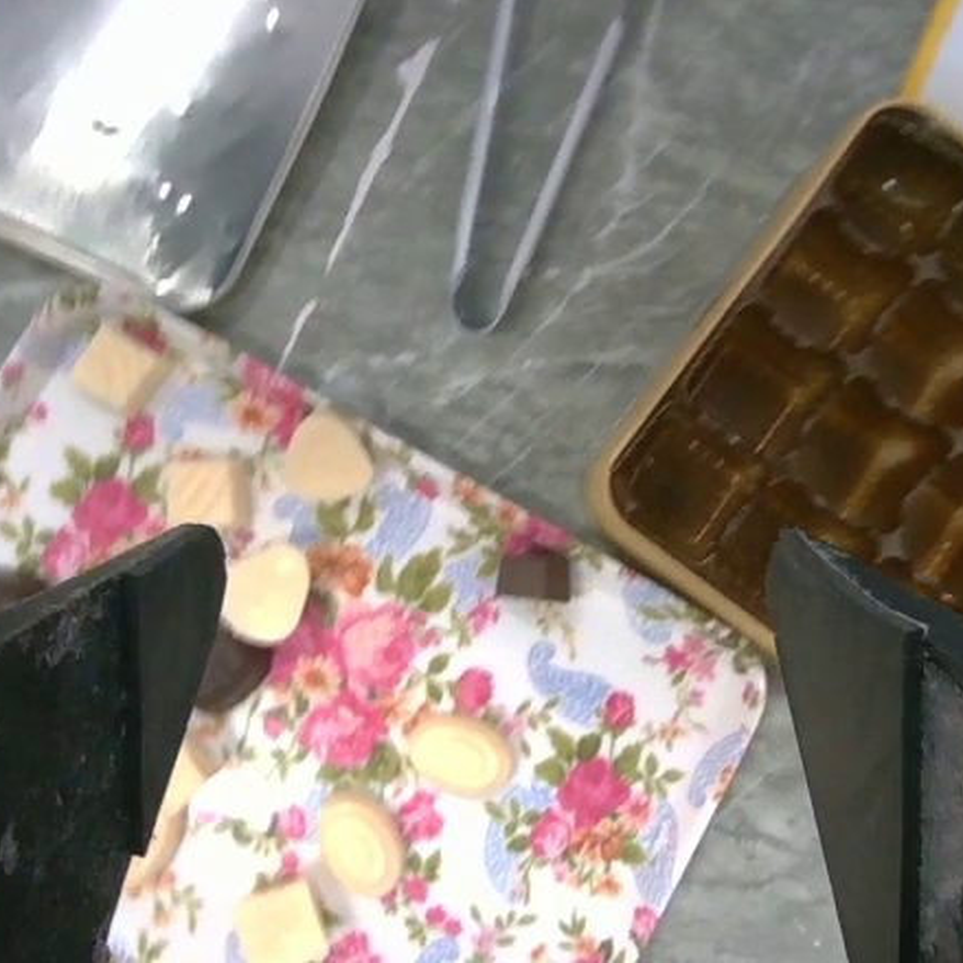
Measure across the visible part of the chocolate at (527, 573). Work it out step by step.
Physical size ≈ 2.6 cm
Opposite edges: (500, 570), (572, 578)
Size in the image = sqrt((572 - 500)^2 + (578 - 570)^2) = 72 px
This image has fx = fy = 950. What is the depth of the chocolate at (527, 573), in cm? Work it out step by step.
Depth = focal length * physical size / size in the image = 950 * 2.6 / 72 = 34.3 cm
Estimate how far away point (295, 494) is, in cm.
34.9
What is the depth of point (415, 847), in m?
0.341
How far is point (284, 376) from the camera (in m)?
0.357
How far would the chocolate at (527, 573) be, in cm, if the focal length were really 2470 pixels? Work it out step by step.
Depth = focal length * physical size / size in the image = 2470 * 2.6 / 72 = 89.2 cm
